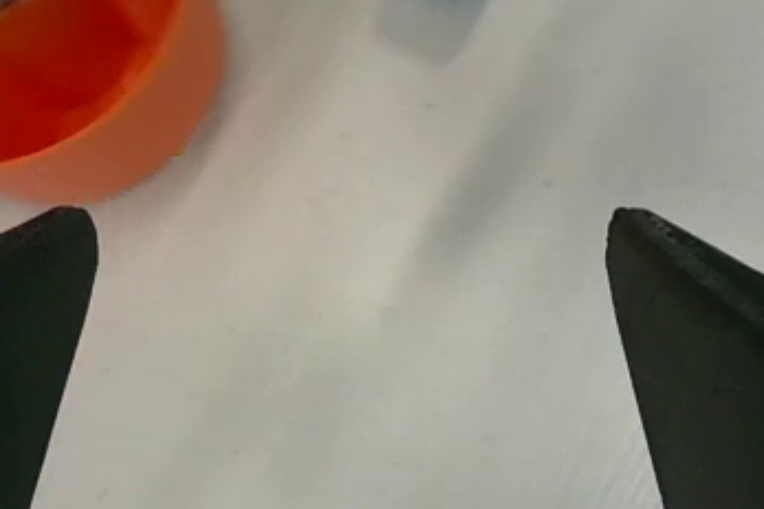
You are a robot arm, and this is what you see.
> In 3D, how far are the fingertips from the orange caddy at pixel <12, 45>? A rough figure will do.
21 cm
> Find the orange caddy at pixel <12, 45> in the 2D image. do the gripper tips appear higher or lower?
lower
